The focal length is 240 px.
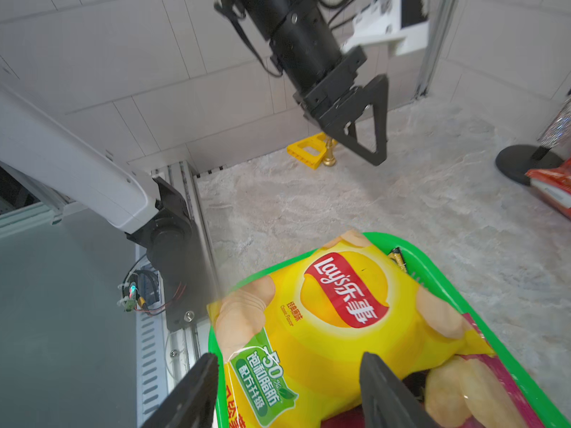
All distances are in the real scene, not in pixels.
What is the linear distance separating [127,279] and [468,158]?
2.395 ft

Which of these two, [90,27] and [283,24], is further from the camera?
[90,27]

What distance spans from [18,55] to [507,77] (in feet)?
3.13

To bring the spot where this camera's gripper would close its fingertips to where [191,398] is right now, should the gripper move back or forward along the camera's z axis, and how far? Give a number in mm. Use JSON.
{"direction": "back", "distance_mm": 30}

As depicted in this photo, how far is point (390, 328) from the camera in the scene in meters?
0.18

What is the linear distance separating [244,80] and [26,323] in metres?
0.60

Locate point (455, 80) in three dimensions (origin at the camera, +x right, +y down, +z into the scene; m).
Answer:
(0.448, -0.325, 0.640)

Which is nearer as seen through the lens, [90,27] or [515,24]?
[90,27]

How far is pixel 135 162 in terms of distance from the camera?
0.61m

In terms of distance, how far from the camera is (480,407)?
163 mm

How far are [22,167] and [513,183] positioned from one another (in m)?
0.74

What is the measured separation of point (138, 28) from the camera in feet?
1.53

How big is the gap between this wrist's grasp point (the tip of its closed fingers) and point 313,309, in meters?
0.12

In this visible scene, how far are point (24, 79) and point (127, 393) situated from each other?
538 millimetres

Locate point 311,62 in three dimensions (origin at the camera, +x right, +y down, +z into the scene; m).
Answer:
(0.026, -0.141, 0.248)

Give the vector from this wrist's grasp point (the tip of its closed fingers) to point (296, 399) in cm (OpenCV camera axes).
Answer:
(0.6, 6.8, 7.1)

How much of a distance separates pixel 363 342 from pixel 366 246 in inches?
3.31

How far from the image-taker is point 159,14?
0.47 metres

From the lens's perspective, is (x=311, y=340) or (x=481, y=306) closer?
(x=311, y=340)

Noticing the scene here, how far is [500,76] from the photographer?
54.8 cm

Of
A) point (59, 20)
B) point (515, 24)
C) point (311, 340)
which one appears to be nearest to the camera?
point (311, 340)

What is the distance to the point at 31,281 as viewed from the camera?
45.4 centimetres

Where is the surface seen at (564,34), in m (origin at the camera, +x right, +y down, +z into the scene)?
(0.509, -0.305, 0.446)

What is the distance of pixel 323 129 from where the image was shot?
0.26 m

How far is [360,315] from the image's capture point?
0.19m

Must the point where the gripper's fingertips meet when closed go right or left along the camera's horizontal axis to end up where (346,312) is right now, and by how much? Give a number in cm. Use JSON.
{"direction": "right", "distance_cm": 5.0}

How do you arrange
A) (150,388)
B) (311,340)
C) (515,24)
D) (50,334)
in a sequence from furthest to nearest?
(515,24), (50,334), (150,388), (311,340)
